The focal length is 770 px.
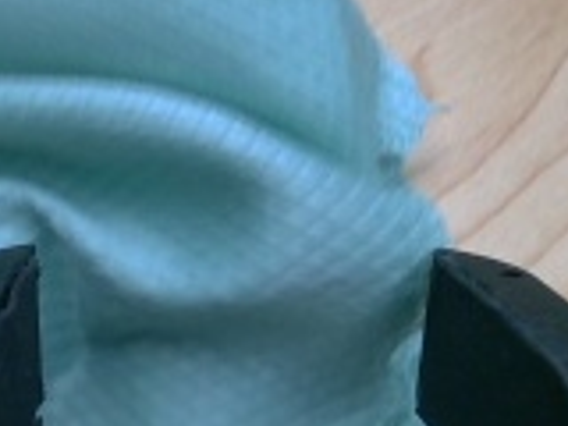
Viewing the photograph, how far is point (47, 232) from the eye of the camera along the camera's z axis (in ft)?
0.316

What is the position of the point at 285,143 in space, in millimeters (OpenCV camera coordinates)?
(0, -8, 95)

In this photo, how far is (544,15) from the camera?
0.601 ft

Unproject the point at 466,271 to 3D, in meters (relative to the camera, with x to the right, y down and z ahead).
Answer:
(0.021, 0.007, 0.094)

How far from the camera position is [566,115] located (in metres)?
0.167

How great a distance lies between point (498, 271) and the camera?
3.73 inches

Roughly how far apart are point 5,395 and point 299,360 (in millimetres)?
38

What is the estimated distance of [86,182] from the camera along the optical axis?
0.096m

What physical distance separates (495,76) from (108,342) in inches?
4.20

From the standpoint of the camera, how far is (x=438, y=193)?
150mm

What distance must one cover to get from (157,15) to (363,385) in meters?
0.054

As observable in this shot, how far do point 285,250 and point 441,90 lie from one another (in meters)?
0.084

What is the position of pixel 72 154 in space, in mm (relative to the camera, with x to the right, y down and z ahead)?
(-26, -7, 94)

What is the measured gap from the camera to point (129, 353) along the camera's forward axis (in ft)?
0.322

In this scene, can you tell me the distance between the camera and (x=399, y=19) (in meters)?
0.176

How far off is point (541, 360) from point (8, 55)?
6.9 cm

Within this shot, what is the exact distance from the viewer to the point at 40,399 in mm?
91
